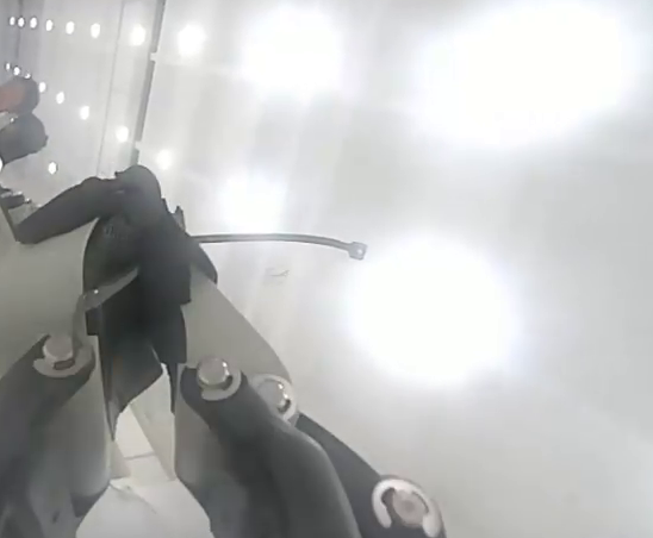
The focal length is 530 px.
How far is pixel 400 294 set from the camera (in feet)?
14.65

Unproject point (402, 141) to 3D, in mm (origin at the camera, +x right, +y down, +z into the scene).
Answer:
(498, -1015, 4520)

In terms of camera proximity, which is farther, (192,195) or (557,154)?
(192,195)

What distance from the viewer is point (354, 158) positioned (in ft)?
15.81

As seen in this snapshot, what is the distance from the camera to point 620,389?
345.4 centimetres

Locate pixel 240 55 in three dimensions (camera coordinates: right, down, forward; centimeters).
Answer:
(-92.7, -224.2, 544.1)

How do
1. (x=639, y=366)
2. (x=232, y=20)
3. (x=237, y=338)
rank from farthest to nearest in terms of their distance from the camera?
(x=232, y=20), (x=639, y=366), (x=237, y=338)

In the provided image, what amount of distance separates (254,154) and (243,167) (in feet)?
0.74

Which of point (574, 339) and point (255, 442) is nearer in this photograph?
point (255, 442)

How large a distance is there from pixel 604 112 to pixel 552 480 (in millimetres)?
2095

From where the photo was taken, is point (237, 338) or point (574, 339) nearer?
point (237, 338)

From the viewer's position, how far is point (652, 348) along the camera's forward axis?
3.36 metres

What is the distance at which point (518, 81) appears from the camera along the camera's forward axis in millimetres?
3906

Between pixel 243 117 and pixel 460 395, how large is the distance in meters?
3.25

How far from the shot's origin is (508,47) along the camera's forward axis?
399.7 centimetres

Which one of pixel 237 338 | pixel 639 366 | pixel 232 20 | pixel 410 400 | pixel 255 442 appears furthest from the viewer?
pixel 232 20

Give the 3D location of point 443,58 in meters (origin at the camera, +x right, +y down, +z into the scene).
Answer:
(0.763, -1.561, 4.318)

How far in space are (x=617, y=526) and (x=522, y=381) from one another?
794mm

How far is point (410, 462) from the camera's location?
4324 mm

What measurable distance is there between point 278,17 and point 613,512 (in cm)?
450.1

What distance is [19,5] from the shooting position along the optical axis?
5.67 meters

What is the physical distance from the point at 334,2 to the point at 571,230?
2845 mm

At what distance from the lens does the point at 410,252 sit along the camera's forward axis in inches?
174.70
